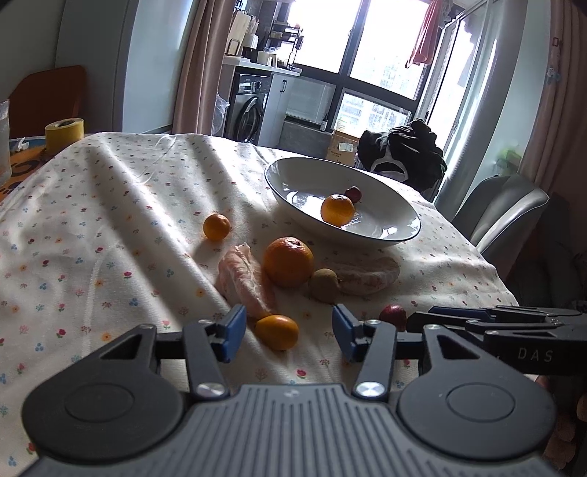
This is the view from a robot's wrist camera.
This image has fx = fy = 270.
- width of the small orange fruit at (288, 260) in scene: 1.6 inches
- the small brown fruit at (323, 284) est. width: 1.0 inches
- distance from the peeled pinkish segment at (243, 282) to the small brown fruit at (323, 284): 2.5 inches
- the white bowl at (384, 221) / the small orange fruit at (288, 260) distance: 7.9 inches
